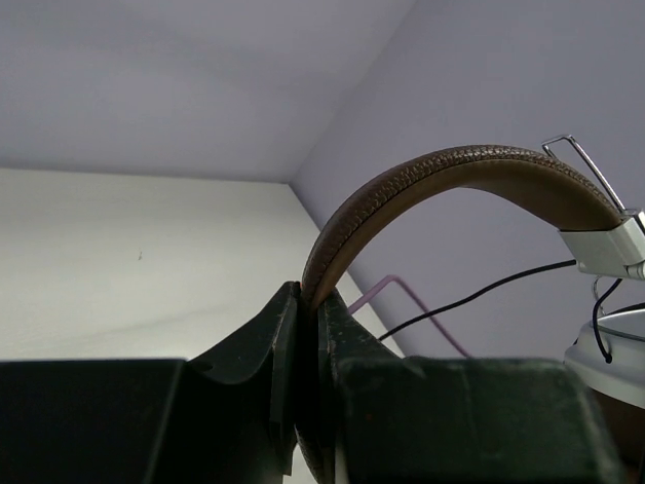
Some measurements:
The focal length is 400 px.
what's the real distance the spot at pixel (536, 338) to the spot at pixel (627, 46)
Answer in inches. Best guess: 18.7 inches.
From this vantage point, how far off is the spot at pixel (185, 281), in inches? 25.9 inches, roughly.
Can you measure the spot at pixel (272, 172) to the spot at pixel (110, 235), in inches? Around 17.4 inches.
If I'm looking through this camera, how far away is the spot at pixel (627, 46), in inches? 23.0 inches, roughly.
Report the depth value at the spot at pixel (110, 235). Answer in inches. Close to 24.8 inches.
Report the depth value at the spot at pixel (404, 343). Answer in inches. 34.2 inches, roughly.
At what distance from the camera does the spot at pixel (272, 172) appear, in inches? 38.8 inches or so.
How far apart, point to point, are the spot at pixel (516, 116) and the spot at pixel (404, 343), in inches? I'd say 19.6 inches.
